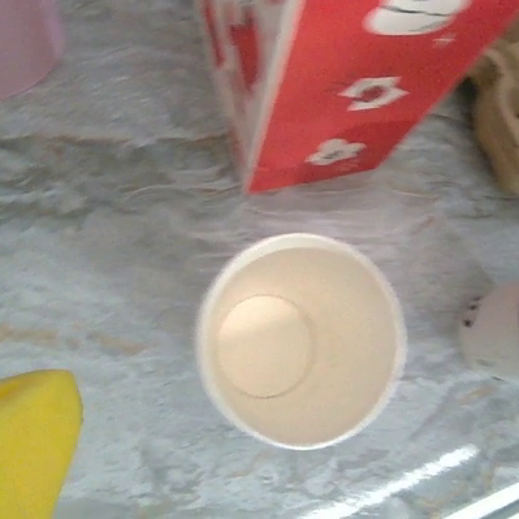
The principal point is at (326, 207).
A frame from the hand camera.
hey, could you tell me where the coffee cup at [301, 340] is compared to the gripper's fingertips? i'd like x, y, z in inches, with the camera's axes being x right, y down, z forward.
[-0.7, 1.8, 8.8]
